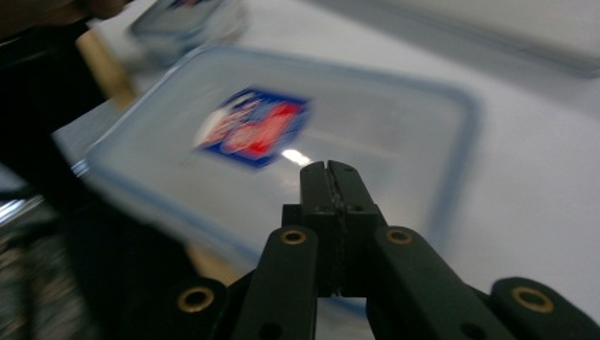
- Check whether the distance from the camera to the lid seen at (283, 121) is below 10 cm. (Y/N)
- N
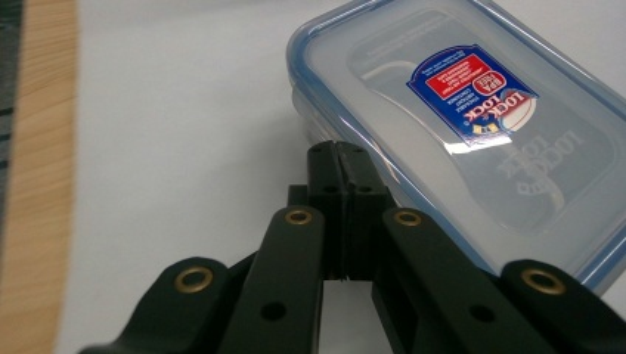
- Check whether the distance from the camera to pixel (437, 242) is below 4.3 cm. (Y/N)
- N
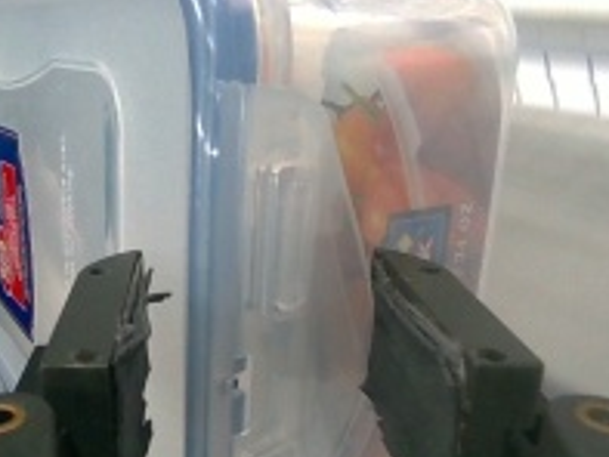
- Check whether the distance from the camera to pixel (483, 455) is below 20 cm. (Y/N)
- Y
